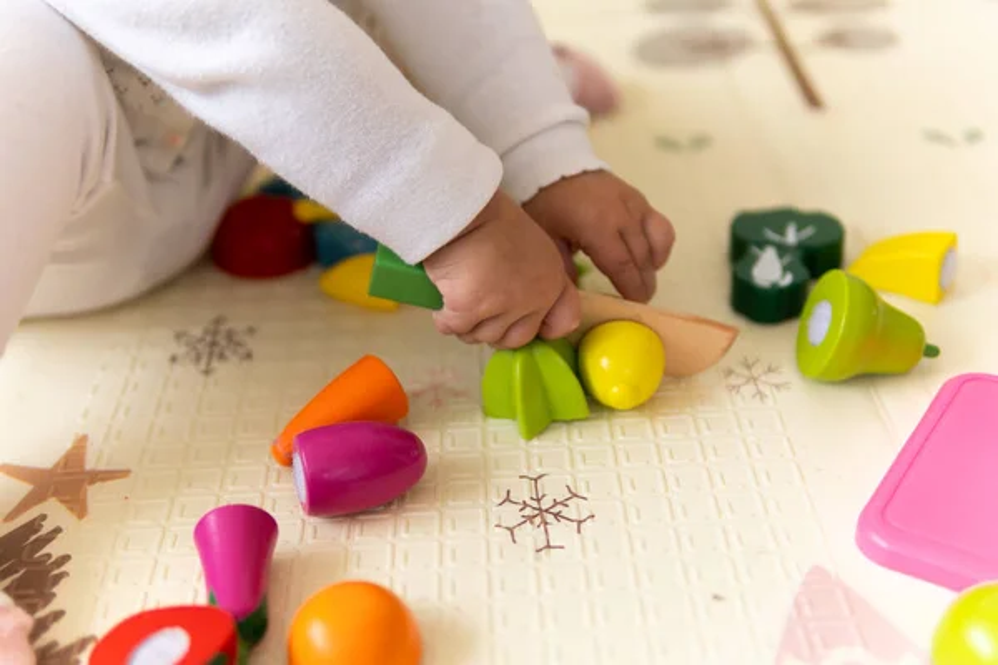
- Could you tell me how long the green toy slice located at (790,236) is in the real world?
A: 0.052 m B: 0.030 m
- A: 0.052 m
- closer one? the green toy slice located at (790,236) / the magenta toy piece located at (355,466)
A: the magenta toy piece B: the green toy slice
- A: the magenta toy piece
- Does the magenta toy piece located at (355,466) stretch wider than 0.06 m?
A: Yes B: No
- B: No
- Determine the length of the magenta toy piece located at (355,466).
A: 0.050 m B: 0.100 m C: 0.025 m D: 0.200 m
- A: 0.050 m
